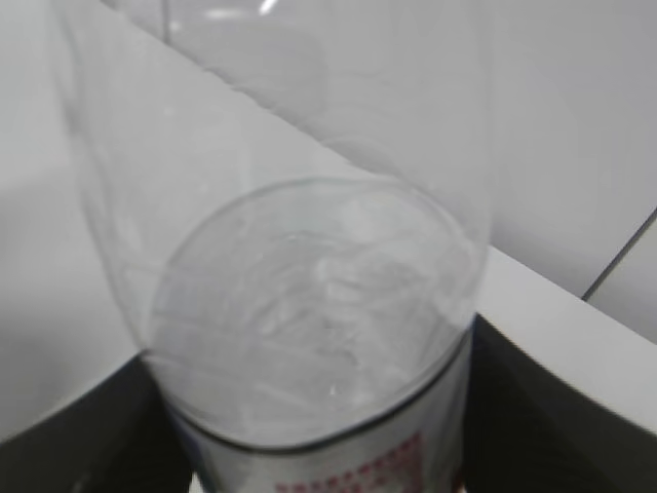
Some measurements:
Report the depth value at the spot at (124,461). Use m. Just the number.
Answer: 0.069
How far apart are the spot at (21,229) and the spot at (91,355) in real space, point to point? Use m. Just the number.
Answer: 0.104
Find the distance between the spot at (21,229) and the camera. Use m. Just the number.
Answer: 0.305
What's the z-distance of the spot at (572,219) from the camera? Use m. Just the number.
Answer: 0.323
